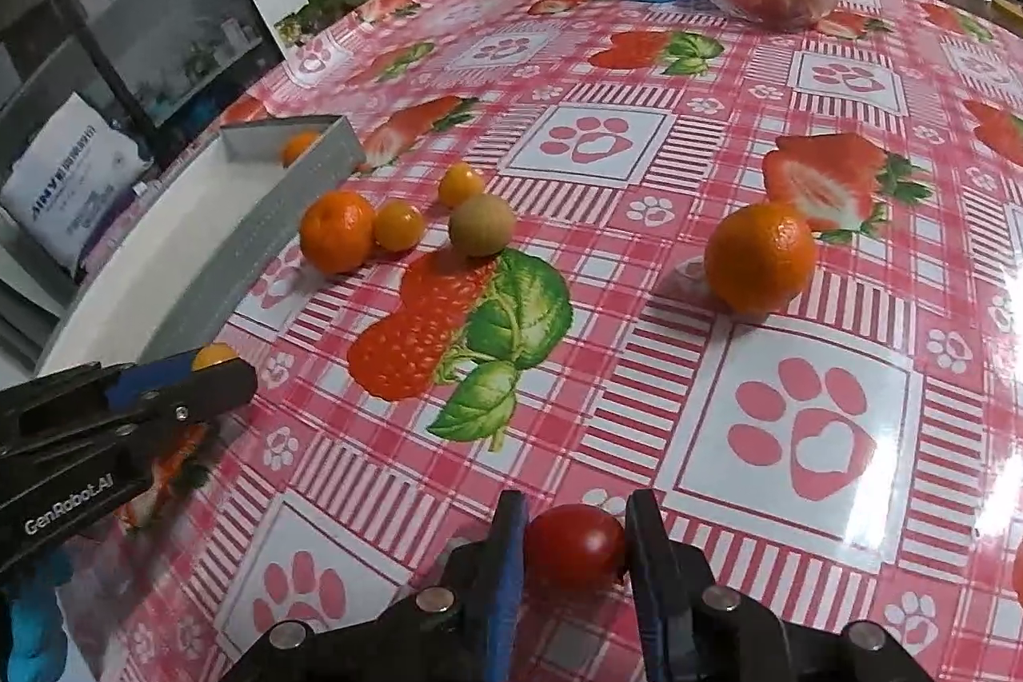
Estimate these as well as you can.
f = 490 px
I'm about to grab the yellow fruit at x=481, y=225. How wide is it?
About 27 millimeters.
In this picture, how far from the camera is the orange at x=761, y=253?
Roughly 136 millimeters.
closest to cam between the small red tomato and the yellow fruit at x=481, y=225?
Looks like the small red tomato.
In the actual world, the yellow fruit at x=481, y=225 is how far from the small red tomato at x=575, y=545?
My estimate is 129 millimeters.
